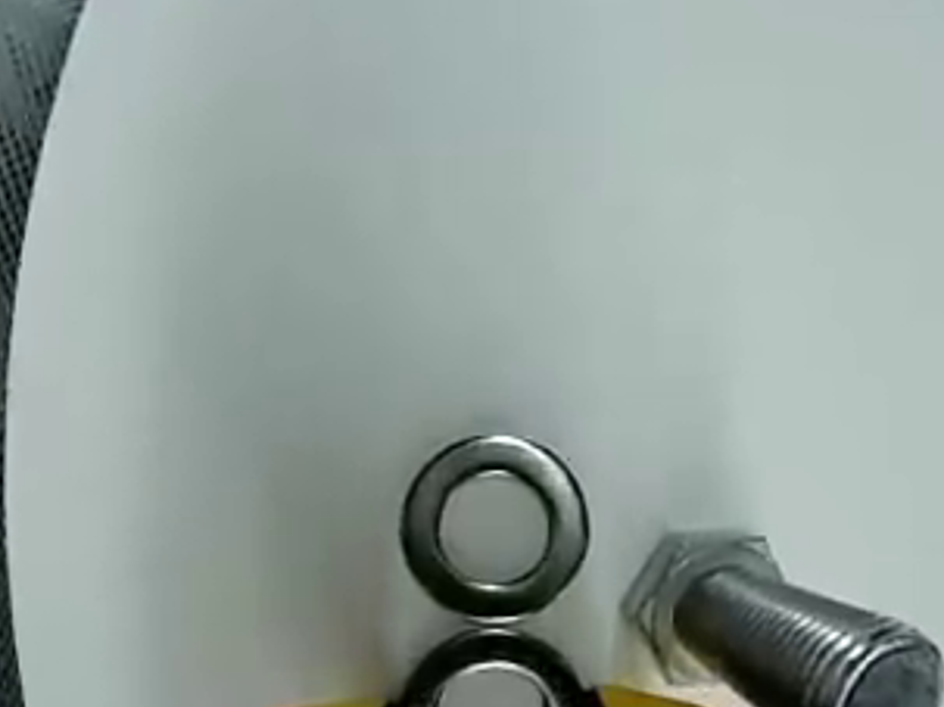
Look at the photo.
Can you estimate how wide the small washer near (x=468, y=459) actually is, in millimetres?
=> I'd put it at 36 millimetres.
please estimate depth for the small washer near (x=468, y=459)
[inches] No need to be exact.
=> The camera is 5 inches from the small washer near (x=468, y=459).
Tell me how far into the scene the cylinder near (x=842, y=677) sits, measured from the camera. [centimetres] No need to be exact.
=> Around 6 centimetres.
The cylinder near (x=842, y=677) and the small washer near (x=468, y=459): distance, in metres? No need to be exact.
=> I get 0.08 metres.
